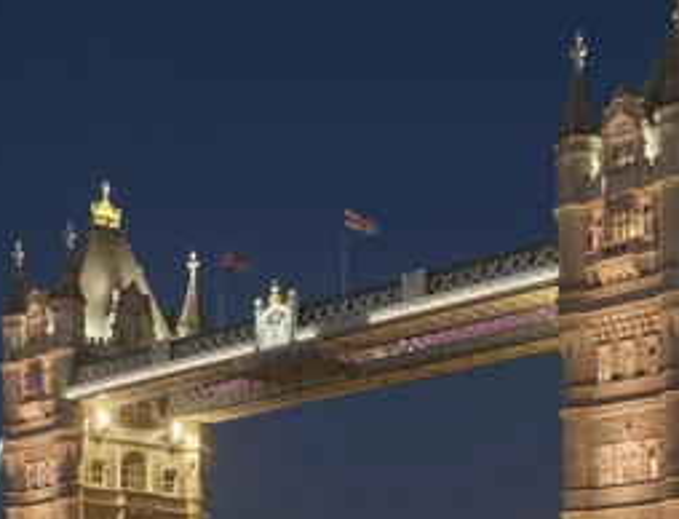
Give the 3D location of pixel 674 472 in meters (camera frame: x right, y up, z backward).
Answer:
(9.90, -6.27, -68.60)

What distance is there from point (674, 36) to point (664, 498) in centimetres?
1429

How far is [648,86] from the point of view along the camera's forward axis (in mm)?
72281

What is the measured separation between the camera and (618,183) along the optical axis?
236 ft

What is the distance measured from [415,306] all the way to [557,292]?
6.68m

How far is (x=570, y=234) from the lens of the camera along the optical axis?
73.0 meters

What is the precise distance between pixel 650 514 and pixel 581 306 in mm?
7096

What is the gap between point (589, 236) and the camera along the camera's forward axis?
72.7m

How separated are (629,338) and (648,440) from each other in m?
3.25

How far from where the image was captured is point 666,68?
71.6m

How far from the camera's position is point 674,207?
228 ft

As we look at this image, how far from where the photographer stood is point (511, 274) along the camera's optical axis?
251 feet

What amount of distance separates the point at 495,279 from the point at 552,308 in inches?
83.2

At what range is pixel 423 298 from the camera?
260ft

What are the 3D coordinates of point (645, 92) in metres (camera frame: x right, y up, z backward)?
(9.46, 5.16, -72.15)

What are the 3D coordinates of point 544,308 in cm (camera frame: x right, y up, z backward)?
(674, -163, -7670)

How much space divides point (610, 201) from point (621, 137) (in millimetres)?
2006

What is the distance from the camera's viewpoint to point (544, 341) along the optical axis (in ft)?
252
